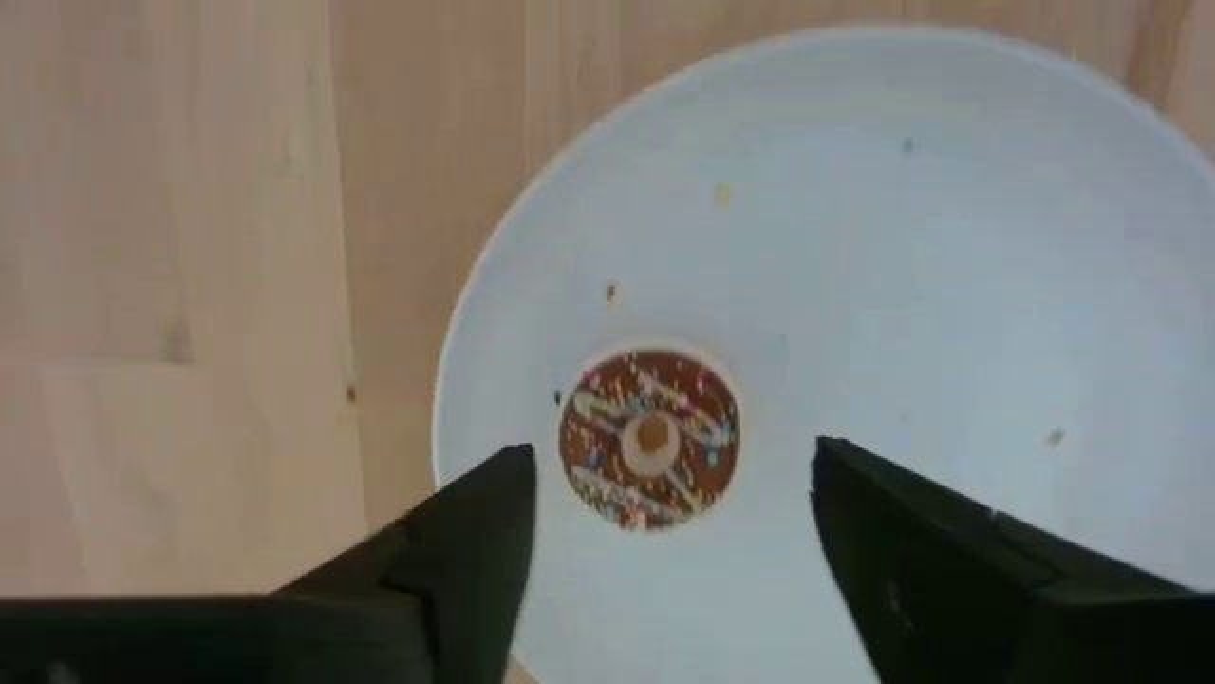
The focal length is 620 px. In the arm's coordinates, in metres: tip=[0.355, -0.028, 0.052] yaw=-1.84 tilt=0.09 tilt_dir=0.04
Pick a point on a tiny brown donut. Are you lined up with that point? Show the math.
Tiny brown donut: pixel (648, 436)
Going straight down, the gripper lands at: (660, 390)
Gap right in the image: about -0.003 m
Gap up in the image: about -0.012 m
Image right, in the arm's axes = (cos(yaw), sin(yaw)) = (cos(-1.84), sin(-1.84)) = (-0.266, -0.964)
Image up, in the arm's axes = (-sin(yaw), cos(yaw)) = (0.964, -0.266)
Move = gap right * image right + gap up * image up = -0.003 * (-0.266, -0.964) + (-0.012) * (0.964, -0.266) = (-0.011, 0.006) m
New position = tip + move = (0.355, -0.028) + (-0.011, 0.006) = (0.344, -0.022) m
Distance to move = sqrt((-0.011)^2 + 0.006^2) = 0.013 m
Lined up (within 0.02 m)? 0.013 < 0.02, so yes
